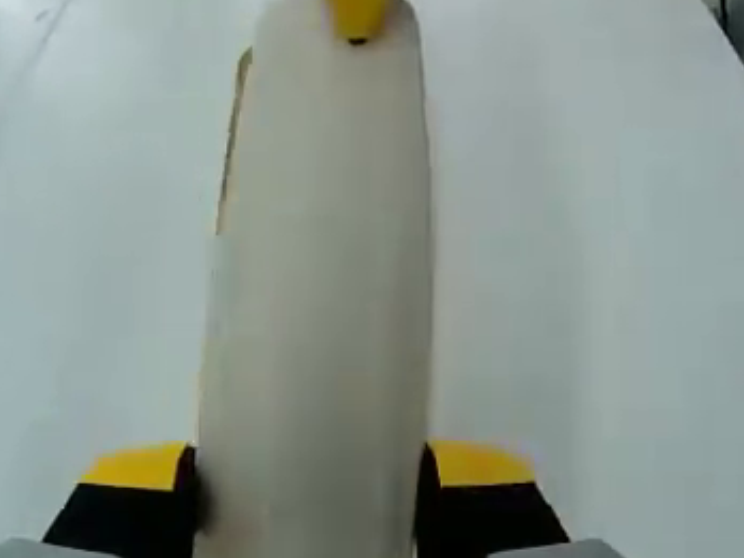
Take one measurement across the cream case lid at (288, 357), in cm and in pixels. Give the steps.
Physical span ≈ 5.5 cm
Edge pixels: (203, 351), (431, 368)
Span in pixels = √((431 - 203)² + (368 - 351)²) = 229 px
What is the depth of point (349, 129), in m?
0.116
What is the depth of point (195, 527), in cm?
8.9
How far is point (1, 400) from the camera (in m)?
0.200
